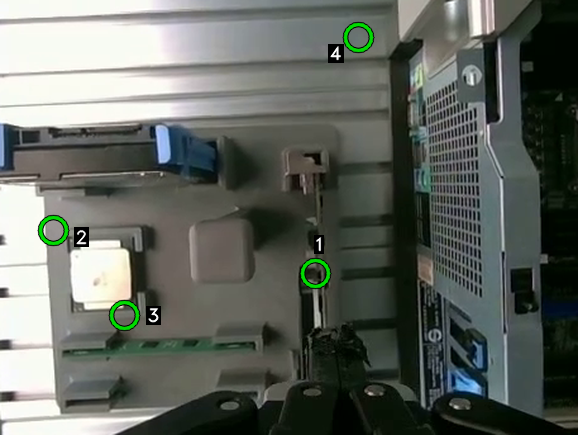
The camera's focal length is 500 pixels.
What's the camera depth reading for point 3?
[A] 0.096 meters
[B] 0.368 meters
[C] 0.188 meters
B
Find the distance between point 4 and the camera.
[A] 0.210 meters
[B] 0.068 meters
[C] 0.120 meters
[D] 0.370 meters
D
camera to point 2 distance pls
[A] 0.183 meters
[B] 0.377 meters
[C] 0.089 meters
B
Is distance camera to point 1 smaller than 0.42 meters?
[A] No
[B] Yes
B
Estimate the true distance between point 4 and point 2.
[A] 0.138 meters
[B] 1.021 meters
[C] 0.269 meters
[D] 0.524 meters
C
